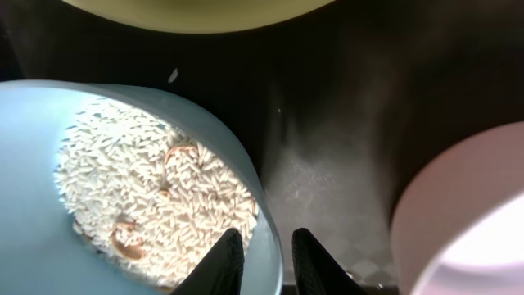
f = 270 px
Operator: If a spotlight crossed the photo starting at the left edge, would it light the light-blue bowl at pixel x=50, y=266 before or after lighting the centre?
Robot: before
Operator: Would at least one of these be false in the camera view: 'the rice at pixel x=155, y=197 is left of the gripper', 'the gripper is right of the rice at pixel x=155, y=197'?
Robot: no
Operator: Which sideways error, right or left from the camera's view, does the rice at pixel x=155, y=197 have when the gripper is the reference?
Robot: left
